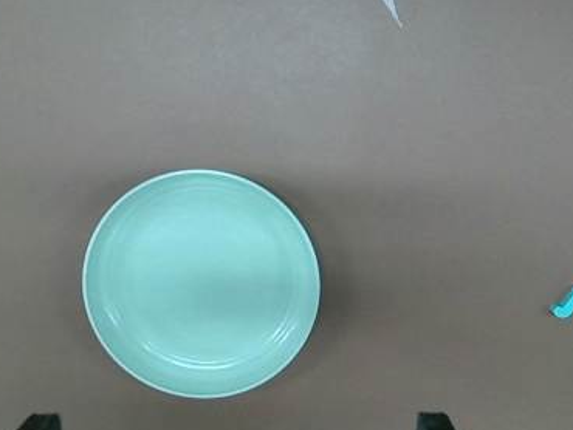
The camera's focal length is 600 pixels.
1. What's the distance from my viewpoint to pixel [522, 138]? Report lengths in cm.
50.4 centimetres
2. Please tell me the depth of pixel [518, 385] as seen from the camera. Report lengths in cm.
54.5 centimetres
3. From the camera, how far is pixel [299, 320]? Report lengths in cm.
51.5 centimetres
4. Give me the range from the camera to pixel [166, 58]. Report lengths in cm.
49.1 centimetres
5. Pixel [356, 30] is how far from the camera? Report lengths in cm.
48.8 centimetres
